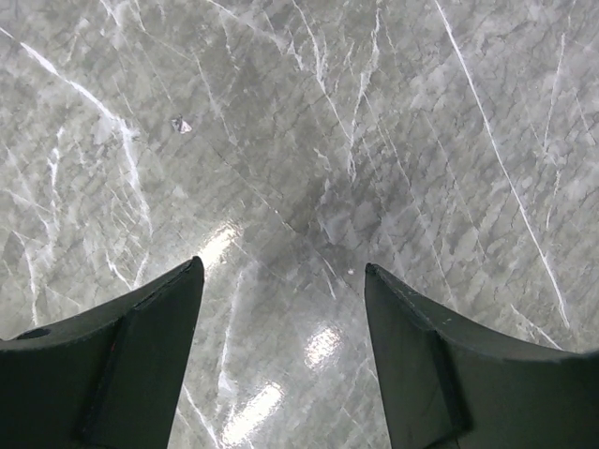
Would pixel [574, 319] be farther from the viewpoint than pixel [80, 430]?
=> Yes
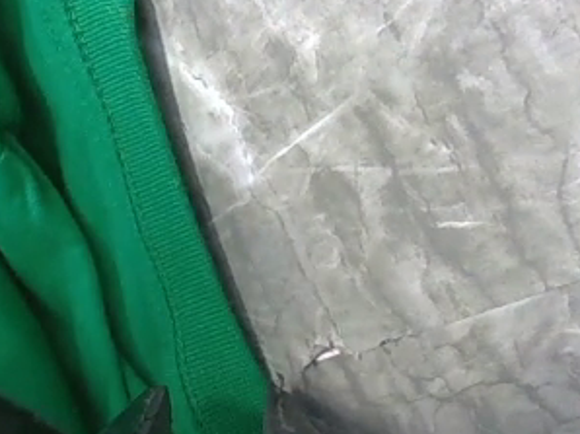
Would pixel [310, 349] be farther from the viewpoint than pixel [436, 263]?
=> Yes
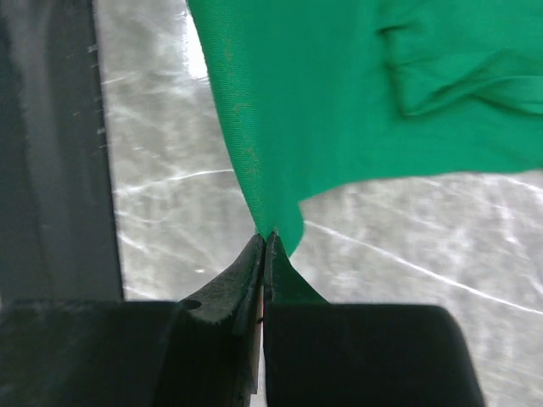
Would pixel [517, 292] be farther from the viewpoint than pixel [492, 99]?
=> Yes
